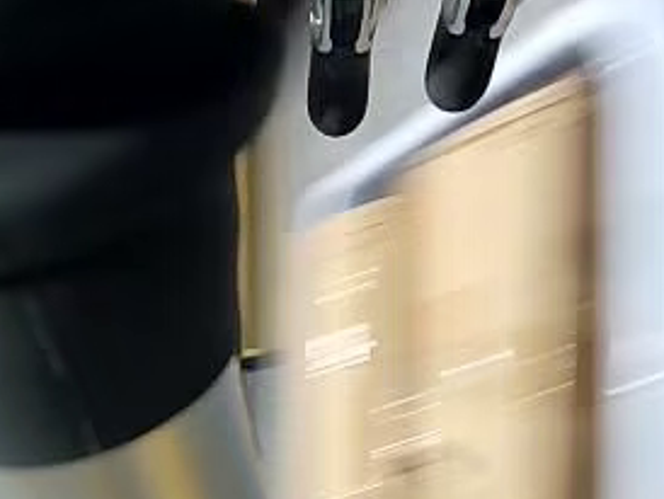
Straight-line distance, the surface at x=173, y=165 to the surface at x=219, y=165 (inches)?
approx. 0.2 in
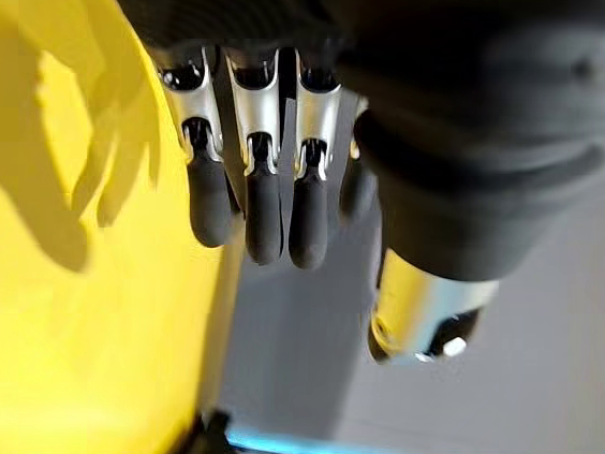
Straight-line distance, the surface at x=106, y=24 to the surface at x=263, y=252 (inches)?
approx. 5.1 in
